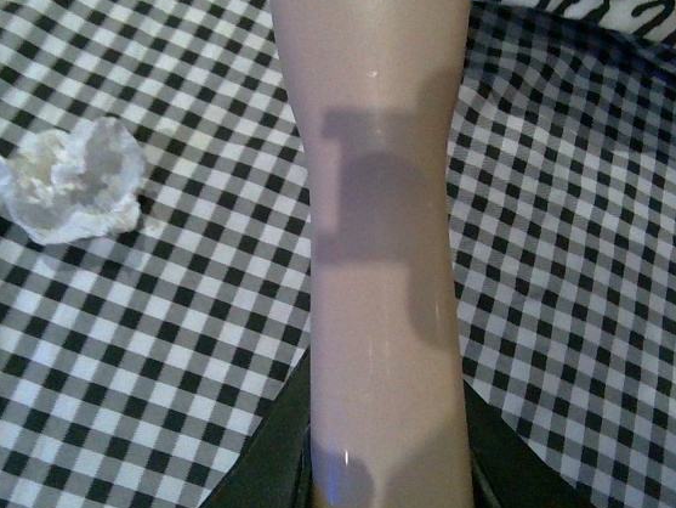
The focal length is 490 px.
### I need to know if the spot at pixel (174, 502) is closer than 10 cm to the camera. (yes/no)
No

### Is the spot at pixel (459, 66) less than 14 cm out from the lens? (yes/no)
Yes

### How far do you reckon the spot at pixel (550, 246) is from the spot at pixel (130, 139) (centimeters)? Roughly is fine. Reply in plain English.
As the crow flies, the spot at pixel (550, 246) to the spot at pixel (130, 139) is 27 cm.

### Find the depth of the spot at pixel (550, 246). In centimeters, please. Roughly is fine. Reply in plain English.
The spot at pixel (550, 246) is at a depth of 32 cm.

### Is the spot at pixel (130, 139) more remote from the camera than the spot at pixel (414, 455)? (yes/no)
Yes

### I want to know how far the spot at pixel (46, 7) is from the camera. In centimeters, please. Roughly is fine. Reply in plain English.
The depth at the spot at pixel (46, 7) is 29 cm.

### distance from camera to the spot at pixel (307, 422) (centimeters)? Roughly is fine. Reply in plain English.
The spot at pixel (307, 422) has a depth from the camera of 7 cm.

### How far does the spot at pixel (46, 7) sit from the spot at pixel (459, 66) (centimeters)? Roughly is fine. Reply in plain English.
The spot at pixel (459, 66) and the spot at pixel (46, 7) are 31 cm apart.

